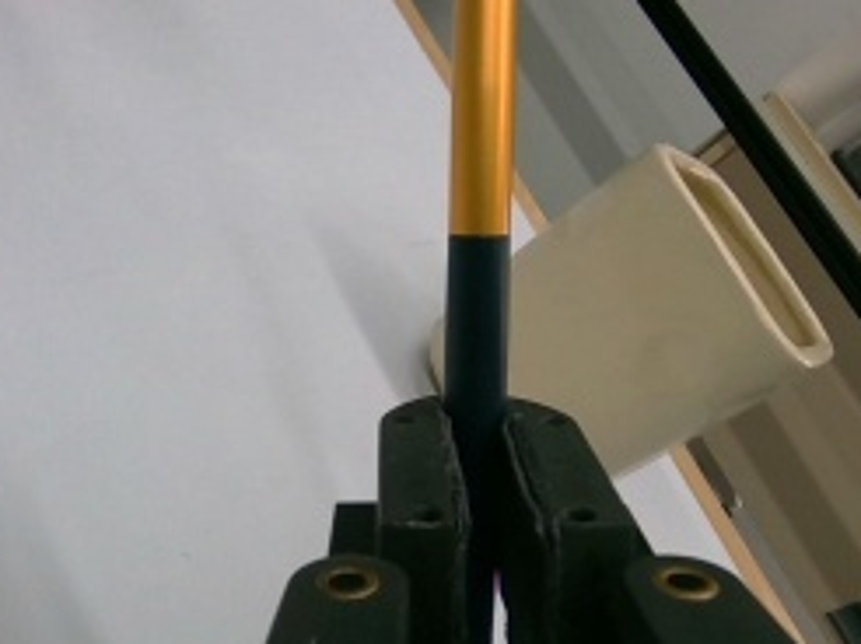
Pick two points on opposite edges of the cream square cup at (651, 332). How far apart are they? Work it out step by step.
Actual size ≈ 8.0 cm
Opposite edges: (567, 210), (714, 424)
Size in pixels = √((714 - 567)² + (424 - 210)²) = 260 px
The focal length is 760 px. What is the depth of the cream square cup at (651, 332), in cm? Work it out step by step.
Distance = focal length · actual size / size in pixels = 760 · 8.0 / 260 = 23.4 cm
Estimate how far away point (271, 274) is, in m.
0.245
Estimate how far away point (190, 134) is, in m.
0.255
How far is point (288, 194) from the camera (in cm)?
27.9
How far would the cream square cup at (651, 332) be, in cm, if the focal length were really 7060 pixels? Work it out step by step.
Distance = focal length · actual size / size in pixels = 7060 · 8.0 / 260 = 217.2 cm
